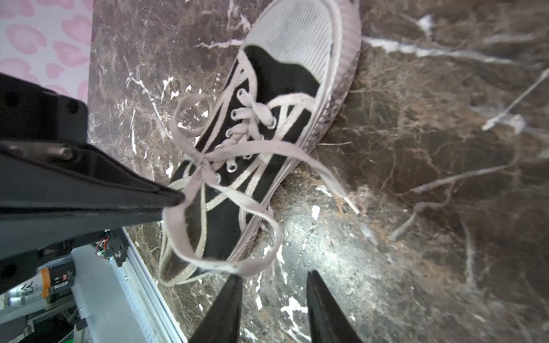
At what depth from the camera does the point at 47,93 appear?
108mm

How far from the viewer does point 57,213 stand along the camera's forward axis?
0.259 feet

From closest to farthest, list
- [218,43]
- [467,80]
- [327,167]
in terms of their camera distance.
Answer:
[467,80], [327,167], [218,43]

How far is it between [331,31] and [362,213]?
11.5 centimetres

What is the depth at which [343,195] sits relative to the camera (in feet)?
0.481

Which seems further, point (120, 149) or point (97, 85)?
point (97, 85)

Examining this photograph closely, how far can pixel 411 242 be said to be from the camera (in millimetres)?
128

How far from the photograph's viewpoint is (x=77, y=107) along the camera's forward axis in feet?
0.392

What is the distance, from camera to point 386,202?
0.441 ft

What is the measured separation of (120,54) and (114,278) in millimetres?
468

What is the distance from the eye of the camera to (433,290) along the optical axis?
123 mm

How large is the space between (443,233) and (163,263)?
204mm

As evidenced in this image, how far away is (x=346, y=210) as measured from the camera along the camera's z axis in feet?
0.492

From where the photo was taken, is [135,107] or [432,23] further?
[135,107]

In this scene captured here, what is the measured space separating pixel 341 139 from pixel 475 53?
82mm

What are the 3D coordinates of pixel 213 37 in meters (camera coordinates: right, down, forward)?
(-0.069, -0.145, 0.219)

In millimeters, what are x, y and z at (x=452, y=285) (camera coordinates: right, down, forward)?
(110, 65, 118)

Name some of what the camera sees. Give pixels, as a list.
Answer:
- laces (208, 166)
